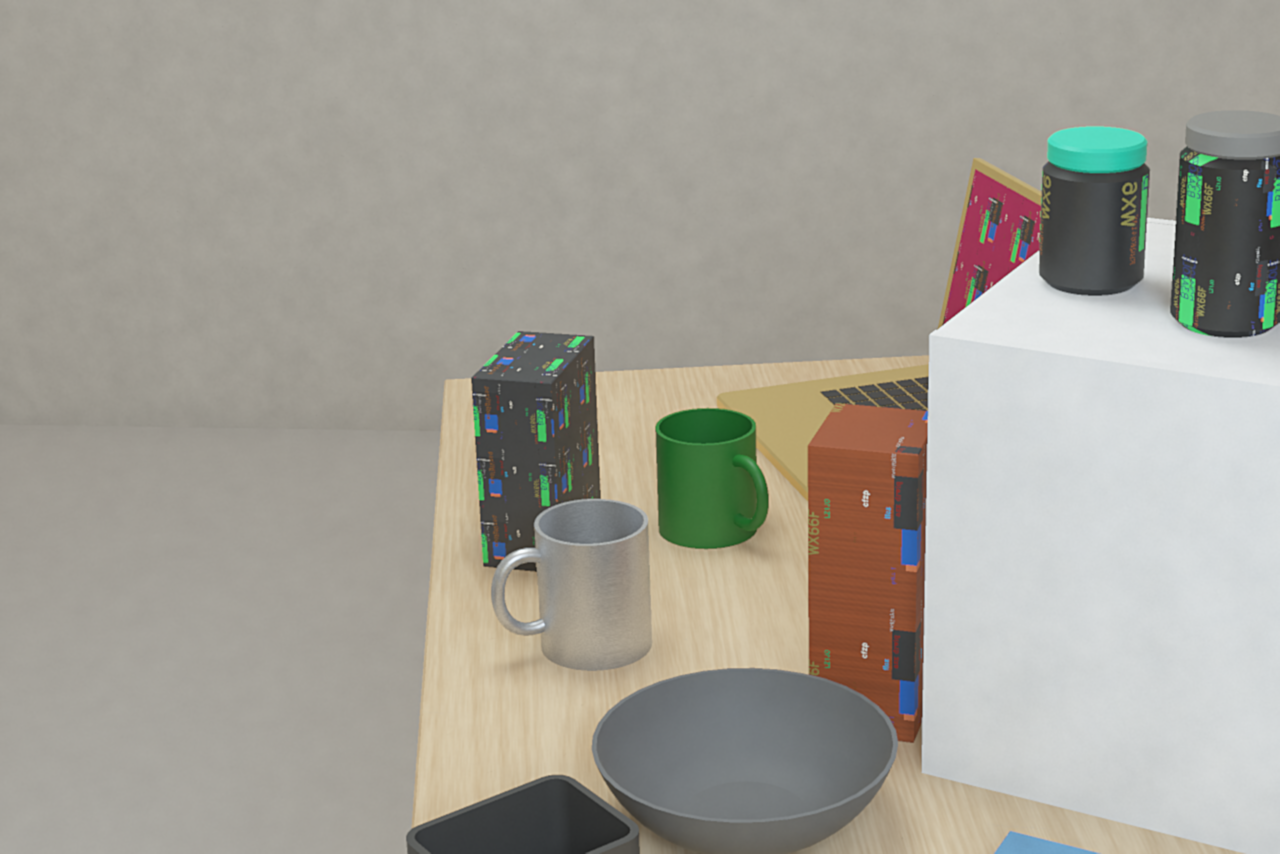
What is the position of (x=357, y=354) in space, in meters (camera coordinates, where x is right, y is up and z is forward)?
(-0.543, 0.139, 4.163)

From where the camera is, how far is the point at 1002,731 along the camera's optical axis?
53.85 inches

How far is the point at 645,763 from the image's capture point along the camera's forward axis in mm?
1388

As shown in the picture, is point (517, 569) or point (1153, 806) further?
point (517, 569)

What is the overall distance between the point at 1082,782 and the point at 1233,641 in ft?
0.480

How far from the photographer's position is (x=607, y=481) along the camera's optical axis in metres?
1.875

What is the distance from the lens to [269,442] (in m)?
4.175

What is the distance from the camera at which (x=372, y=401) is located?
165.18 inches

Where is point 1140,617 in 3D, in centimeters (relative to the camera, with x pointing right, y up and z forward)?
(29.9, -11.4, 129.2)

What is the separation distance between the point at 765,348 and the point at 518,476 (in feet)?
7.894

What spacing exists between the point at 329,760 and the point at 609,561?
1621 mm

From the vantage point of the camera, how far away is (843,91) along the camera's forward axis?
3861 mm

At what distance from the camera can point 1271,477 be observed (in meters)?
1.221

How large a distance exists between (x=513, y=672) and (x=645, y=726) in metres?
0.182

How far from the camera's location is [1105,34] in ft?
12.364

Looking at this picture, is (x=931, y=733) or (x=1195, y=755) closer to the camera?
(x=1195, y=755)

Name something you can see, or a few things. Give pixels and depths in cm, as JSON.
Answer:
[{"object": "jar", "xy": [1094, 211], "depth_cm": 133.1}, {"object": "bowl", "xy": [744, 758], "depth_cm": 141.3}]

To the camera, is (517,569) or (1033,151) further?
(1033,151)
